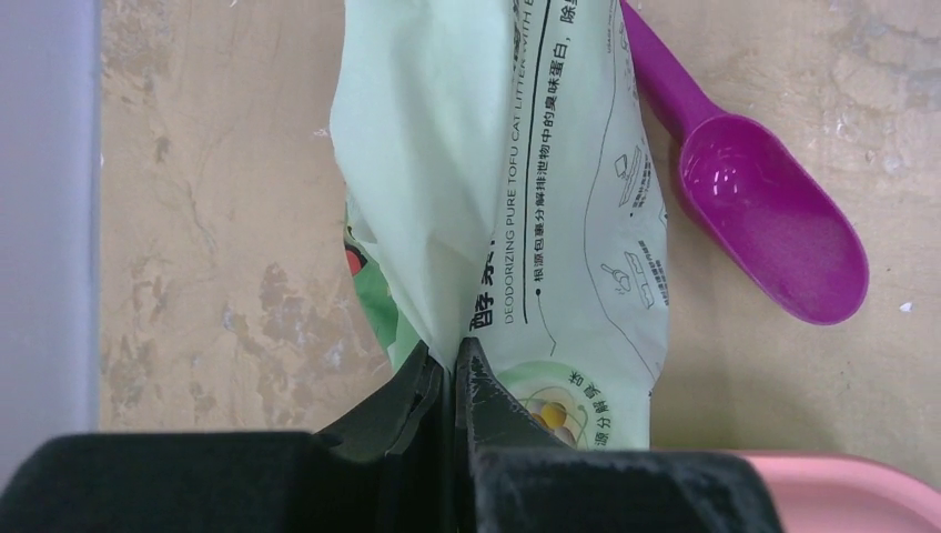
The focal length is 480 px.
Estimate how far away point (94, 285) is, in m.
0.43
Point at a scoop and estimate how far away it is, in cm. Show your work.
Position in the image: (752, 199)
Edges: (685, 208), (765, 128)
Size in pixels = √((765 - 685)² + (208 - 128)²) = 113 px
Physical size ≈ 6.0 cm
Distance = focal length · physical size / size in pixels = 480 · 6.0 / 113 = 25.5 cm
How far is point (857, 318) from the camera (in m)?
0.27
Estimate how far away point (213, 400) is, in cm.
39.0
